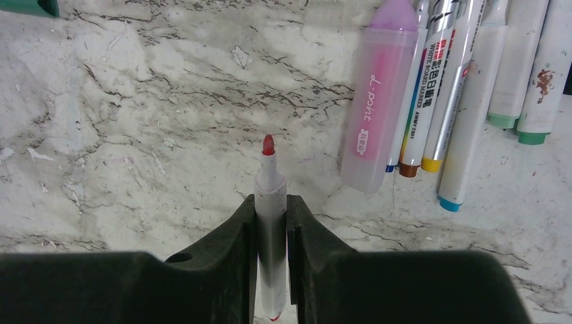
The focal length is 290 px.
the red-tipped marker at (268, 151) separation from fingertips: 4.9 cm.
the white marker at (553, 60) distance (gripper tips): 13.7 cm.
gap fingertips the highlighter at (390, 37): 9.2 cm.
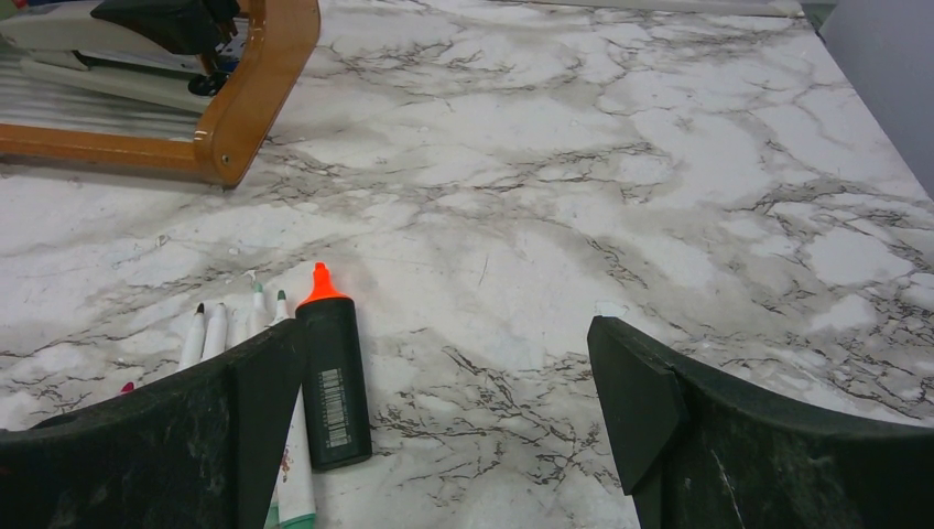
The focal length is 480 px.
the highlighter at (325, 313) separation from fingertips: 9.2 cm.
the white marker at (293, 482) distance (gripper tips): 9.3 cm.
